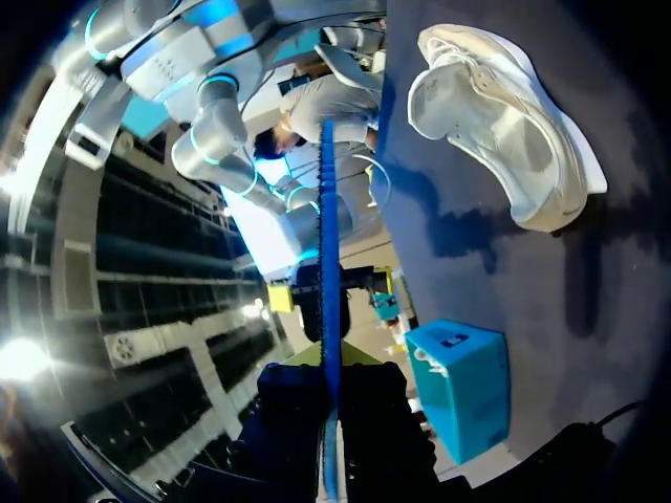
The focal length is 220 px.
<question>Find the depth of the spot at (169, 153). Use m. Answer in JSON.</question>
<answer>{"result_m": 3.71}</answer>
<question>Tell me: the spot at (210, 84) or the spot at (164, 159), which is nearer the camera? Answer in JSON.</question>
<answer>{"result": "spot at (210, 84)"}</answer>
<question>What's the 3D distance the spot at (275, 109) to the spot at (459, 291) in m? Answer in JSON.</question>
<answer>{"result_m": 3.16}</answer>
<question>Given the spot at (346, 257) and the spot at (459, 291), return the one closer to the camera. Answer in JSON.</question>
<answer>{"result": "spot at (459, 291)"}</answer>
